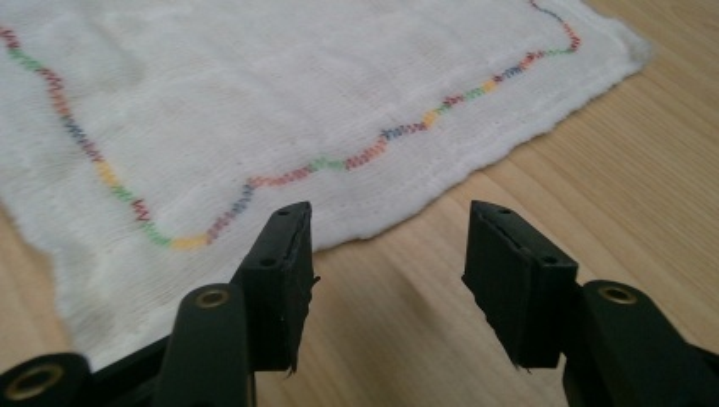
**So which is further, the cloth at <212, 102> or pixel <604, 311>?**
cloth at <212, 102>

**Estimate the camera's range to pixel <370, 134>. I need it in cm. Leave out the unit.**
14.9

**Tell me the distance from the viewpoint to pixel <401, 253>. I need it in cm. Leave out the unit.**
13.0

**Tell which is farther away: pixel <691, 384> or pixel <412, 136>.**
pixel <412, 136>

